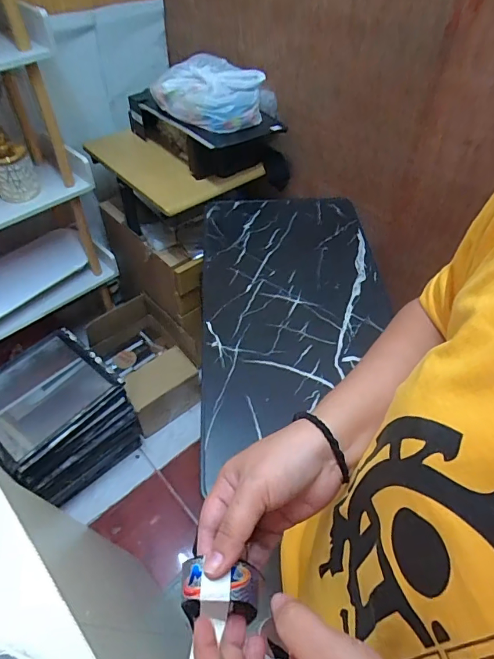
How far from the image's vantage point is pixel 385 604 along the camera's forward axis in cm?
23.7

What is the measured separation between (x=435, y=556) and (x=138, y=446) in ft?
4.146

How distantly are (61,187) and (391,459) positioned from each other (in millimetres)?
1166

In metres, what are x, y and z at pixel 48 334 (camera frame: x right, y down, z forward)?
(-0.623, 0.016, 1.312)

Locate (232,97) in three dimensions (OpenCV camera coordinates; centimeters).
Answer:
(-3.5, -57.1, 102.7)

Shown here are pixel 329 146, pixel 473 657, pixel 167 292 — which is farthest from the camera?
pixel 167 292

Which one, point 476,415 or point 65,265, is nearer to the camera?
point 476,415

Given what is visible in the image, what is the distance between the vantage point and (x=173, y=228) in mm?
1200

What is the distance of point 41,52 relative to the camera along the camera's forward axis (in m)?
1.007

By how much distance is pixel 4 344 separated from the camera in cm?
124.1

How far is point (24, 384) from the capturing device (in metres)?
1.314

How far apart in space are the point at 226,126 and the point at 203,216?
0.259m

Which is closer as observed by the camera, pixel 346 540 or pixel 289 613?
pixel 289 613

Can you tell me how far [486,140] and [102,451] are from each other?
1.223 m

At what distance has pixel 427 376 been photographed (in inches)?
9.43

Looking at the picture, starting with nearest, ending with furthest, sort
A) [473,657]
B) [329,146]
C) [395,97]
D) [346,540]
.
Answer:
[473,657] < [346,540] < [395,97] < [329,146]

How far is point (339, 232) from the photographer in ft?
3.404

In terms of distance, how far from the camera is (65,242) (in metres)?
1.284

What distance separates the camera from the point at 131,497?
1.279m

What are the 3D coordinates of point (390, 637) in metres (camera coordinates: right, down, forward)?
(0.081, 0.174, 0.235)

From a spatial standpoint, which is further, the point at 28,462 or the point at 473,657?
the point at 28,462

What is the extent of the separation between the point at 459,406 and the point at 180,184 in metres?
1.034

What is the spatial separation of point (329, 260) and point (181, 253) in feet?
1.492
